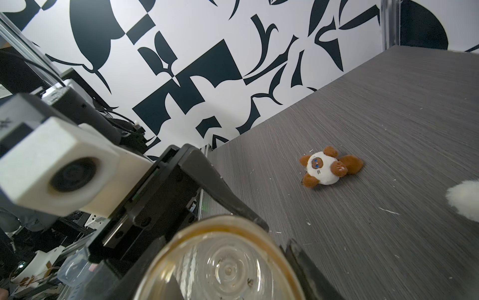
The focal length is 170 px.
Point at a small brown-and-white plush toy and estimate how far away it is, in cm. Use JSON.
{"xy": [326, 168], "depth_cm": 32.1}
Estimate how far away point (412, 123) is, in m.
0.33
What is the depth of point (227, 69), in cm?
60.4
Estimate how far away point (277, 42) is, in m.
0.56
